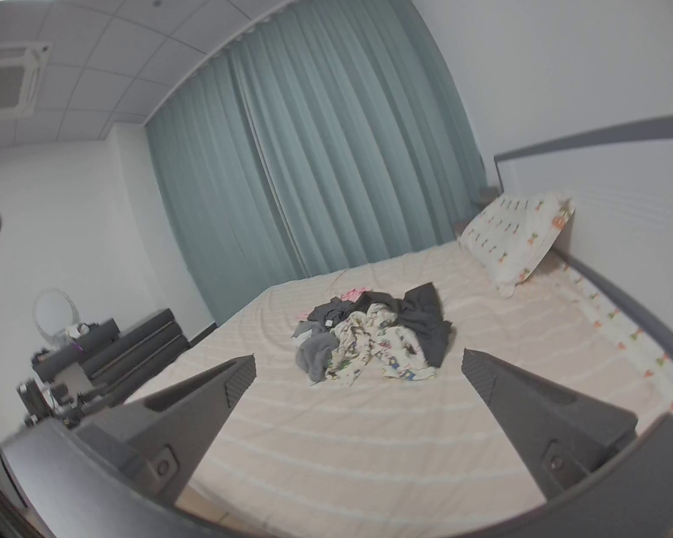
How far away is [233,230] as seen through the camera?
2.151 meters

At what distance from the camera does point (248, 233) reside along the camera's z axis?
2.110 metres

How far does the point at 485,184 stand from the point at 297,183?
1.515 m

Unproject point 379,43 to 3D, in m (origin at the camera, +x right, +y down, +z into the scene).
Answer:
(0.305, -1.734, 1.176)

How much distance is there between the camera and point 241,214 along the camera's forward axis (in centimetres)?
205.8

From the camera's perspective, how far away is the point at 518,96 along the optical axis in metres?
0.550

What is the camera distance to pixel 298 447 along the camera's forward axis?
43.7cm

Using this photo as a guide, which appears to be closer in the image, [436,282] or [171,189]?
[436,282]

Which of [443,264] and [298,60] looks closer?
[443,264]

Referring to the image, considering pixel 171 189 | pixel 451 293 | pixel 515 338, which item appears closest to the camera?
pixel 515 338

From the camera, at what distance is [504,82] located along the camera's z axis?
0.594 m

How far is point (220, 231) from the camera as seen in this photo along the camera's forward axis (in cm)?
221.0

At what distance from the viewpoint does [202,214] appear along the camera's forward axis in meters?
2.210

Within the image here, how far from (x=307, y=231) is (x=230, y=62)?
192.6 cm

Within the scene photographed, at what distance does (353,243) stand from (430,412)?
5.016 feet

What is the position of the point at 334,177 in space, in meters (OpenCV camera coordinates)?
(-0.021, -0.725, 1.686)

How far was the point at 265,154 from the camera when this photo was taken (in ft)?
5.791

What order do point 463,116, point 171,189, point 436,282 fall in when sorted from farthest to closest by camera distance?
point 171,189 > point 463,116 > point 436,282

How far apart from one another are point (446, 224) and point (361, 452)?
1636 mm

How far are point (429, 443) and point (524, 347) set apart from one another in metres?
0.319

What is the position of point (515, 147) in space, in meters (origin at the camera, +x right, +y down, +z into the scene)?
(0.851, -0.560, 0.760)

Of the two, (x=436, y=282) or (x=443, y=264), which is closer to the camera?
(x=436, y=282)

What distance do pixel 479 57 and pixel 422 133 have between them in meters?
0.723
